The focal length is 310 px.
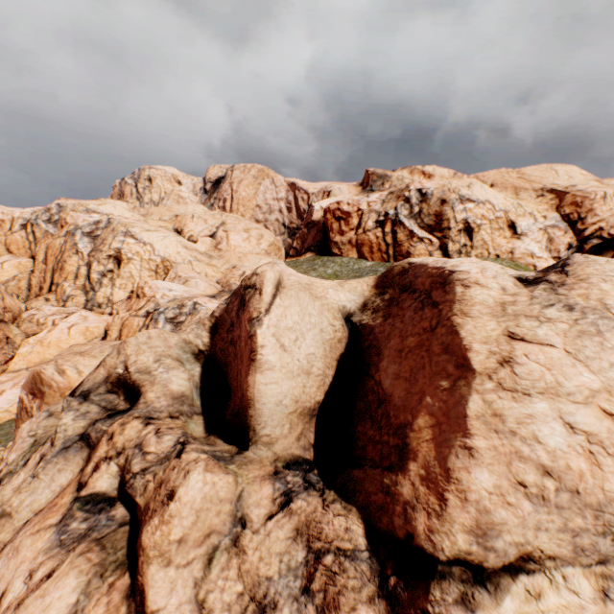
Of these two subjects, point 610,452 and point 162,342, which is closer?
point 610,452

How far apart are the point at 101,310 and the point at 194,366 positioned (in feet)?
137

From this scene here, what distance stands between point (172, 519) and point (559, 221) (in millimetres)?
71304

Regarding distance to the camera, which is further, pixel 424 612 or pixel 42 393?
pixel 42 393

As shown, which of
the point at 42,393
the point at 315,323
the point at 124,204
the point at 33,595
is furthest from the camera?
the point at 124,204

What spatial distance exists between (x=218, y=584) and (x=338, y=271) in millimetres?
53440

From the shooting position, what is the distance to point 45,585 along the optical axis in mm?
2801

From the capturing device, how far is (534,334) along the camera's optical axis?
2.57 metres

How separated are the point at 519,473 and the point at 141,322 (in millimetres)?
28430

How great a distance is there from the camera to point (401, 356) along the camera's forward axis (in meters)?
3.56

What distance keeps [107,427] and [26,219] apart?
66.0 metres

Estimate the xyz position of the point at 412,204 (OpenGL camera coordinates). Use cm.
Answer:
(1895, 1843, -5538)

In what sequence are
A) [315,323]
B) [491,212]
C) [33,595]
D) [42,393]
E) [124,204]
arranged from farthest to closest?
[124,204], [491,212], [42,393], [315,323], [33,595]

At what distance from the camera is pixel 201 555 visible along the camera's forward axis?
2.78 meters

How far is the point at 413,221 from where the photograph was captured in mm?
55188

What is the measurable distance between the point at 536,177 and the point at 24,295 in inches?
3646

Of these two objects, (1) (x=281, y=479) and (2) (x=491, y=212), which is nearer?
(1) (x=281, y=479)

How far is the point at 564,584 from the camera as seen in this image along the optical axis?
183 cm

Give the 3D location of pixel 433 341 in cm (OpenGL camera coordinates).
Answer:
(130, -35, -315)

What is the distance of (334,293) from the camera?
526cm

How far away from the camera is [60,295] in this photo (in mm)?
39750

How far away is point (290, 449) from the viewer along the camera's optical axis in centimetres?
403

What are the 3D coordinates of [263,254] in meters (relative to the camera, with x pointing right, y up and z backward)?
(-8.31, 9.95, -58.44)
